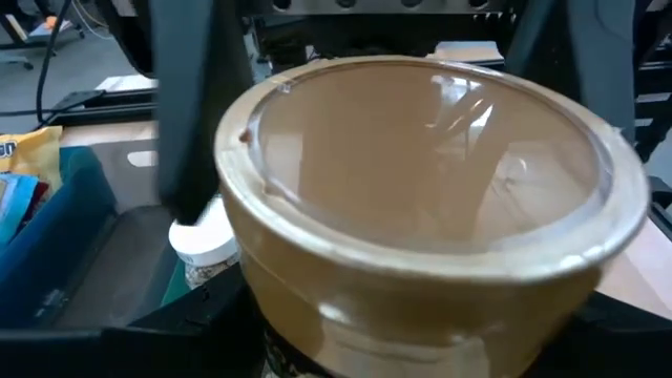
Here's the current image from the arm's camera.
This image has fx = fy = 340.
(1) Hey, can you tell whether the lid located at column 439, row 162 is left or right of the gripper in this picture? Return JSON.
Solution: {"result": "right"}
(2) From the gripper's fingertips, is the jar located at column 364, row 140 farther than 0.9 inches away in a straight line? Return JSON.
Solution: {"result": true}
